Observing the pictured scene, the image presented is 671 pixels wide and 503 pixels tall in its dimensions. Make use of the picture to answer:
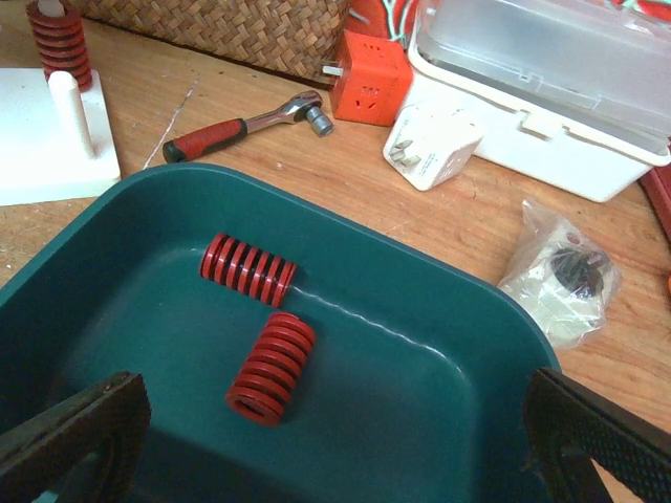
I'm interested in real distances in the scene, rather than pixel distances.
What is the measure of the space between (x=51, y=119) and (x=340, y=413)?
271mm

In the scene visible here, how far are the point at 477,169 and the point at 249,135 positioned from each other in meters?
0.225

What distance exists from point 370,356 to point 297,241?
84mm

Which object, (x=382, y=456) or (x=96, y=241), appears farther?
(x=382, y=456)

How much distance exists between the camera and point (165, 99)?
13.48 inches

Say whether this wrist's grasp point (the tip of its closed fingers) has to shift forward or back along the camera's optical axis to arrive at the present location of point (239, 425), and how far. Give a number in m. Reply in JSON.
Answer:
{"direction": "forward", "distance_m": 0.111}

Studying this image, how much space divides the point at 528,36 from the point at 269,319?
12.03 inches

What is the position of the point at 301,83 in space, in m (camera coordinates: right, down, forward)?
(-0.031, -0.168, 0.411)

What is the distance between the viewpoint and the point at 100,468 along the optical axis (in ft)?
0.270

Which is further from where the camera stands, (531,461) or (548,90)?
(548,90)

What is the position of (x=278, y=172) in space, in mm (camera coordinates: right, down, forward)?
(-43, -62, 328)

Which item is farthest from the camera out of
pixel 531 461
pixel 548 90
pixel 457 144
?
pixel 548 90

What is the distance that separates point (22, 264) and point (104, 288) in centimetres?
5.9

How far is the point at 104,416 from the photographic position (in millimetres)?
79

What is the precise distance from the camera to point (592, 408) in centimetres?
7.1

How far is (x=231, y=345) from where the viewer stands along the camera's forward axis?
0.230 metres

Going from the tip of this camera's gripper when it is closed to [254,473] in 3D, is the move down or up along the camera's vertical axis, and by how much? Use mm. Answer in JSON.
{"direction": "down", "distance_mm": 76}

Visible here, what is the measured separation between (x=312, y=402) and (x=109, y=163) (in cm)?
20.1

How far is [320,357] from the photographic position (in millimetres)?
240

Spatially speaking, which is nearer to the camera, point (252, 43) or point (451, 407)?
point (451, 407)

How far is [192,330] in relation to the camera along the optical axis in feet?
0.751

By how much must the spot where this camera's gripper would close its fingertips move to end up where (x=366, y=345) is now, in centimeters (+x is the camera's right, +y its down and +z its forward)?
(2.0, 2.7, 15.8)

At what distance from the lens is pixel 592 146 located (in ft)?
1.231

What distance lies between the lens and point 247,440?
204 mm

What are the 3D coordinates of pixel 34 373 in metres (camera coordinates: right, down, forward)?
(-0.131, 0.055, 0.177)

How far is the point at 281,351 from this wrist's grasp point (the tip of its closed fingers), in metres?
0.122

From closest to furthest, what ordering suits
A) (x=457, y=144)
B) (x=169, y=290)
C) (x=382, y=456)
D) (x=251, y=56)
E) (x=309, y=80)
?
(x=382, y=456)
(x=169, y=290)
(x=457, y=144)
(x=251, y=56)
(x=309, y=80)
